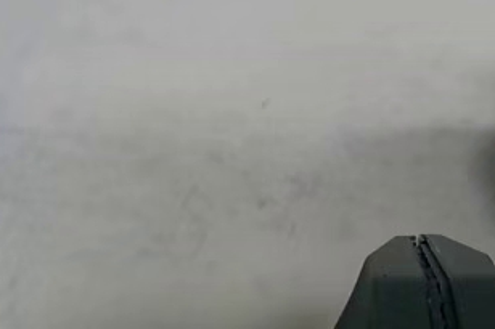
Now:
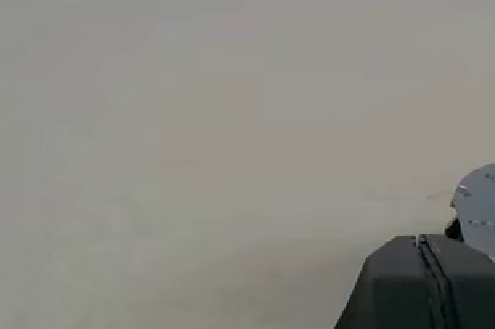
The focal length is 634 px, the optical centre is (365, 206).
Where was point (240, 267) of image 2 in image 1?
[231, 89]
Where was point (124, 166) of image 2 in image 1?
out of view
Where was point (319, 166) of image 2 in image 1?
[320, 12]
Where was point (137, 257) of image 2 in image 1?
[126, 61]
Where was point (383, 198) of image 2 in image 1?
[382, 53]
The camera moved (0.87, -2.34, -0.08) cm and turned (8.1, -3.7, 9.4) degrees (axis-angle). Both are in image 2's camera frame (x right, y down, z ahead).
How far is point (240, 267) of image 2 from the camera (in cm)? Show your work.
Same point in image 1: (231, 89)
Lens distortion: small
With the camera's turn undone = (231, 89) rotated by (-8.1, 3.7, -9.4) degrees = (265, 200)
Shift in y = 200 - 267 = -67 px
Pixels from centre = 200 - 206 = -6 px
Depth = (focal length * move down - pixels from centre * move ahead) / shift = (634 * (-2.34) - (-6) * (-0.08)) / (-67) = (-1483.56 - 0.48) / (-67) = -1484.04 / (-67) = 22.1 cm
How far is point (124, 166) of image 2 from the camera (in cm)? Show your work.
Same point in image 1: out of view, so can't triangulate
Estimated depth ~ 25.9 cm
